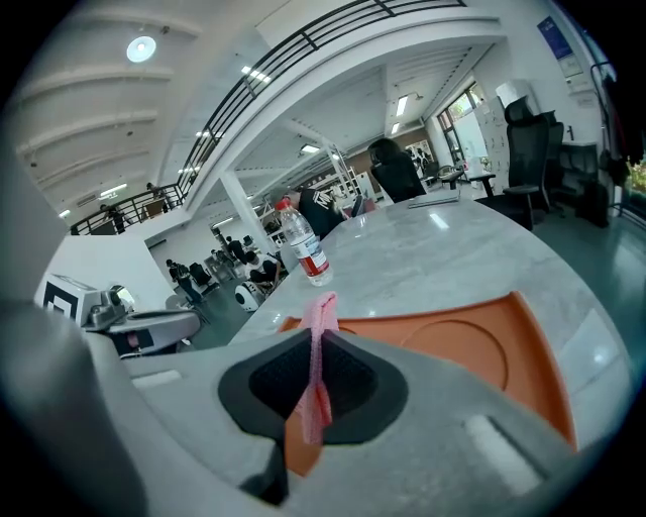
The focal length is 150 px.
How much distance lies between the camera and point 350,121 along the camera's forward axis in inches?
124.60

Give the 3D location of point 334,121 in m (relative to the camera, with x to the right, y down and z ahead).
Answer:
(0.361, -3.165, 2.959)

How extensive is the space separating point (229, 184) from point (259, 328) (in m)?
3.276

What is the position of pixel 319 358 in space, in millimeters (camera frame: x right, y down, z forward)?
(0, 74, 95)

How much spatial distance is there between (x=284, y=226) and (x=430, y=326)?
1.051 ft

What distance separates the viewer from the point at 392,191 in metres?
1.132

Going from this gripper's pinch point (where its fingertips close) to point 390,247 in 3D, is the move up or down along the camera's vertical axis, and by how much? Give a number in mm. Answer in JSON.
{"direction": "up", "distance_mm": 70}

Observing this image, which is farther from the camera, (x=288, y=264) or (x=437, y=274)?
(x=288, y=264)

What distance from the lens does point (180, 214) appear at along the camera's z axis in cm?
337.9

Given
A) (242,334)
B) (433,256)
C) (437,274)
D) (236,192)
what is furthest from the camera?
(236,192)

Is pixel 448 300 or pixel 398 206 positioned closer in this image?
pixel 448 300

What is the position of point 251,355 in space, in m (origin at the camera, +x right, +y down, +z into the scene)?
(-0.032, 0.048, 0.061)

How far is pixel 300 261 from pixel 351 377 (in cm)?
30.5

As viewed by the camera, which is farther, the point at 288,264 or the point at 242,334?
the point at 288,264

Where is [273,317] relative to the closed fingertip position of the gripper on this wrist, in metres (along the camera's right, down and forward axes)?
(-0.106, 0.101, 0.238)

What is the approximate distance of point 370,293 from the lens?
0.276 metres

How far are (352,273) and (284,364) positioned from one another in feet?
1.040

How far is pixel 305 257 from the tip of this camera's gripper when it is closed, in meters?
0.247

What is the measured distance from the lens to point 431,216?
43.9 cm

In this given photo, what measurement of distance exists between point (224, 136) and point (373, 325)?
3444mm

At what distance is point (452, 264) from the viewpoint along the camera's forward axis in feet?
0.748

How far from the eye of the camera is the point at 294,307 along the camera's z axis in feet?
1.146

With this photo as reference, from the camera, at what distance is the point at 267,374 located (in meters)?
0.058

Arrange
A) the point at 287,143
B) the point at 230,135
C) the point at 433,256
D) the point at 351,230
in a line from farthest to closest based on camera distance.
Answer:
the point at 287,143 → the point at 230,135 → the point at 351,230 → the point at 433,256

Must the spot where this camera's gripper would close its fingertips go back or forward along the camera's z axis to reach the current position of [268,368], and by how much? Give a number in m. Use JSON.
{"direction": "back", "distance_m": 0.047}

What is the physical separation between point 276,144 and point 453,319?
4.048m

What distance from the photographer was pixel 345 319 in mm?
154
